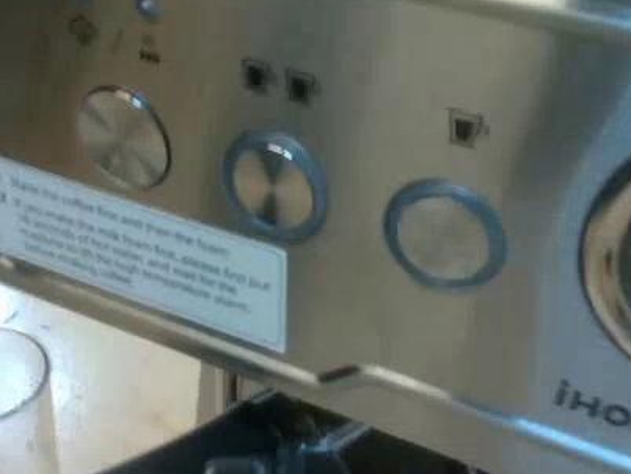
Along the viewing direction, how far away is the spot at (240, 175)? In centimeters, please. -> 16.8 cm.
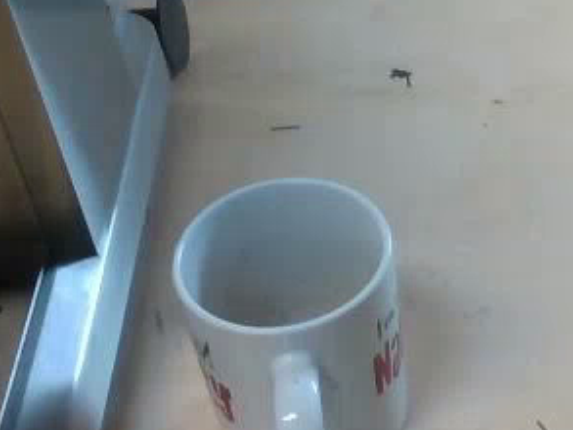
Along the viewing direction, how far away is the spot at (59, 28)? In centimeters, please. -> 49.7 cm.
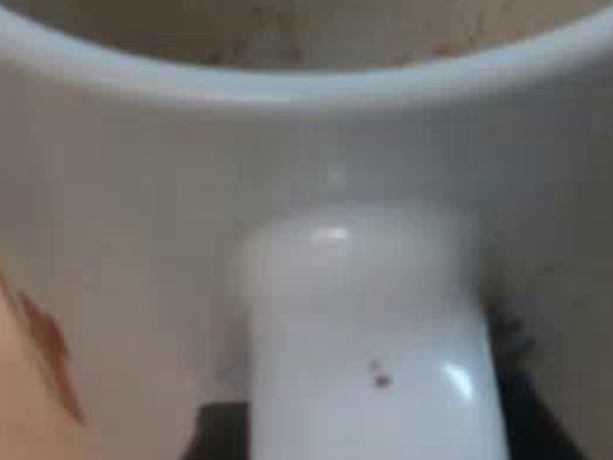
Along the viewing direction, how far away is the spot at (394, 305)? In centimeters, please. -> 9.5 cm.
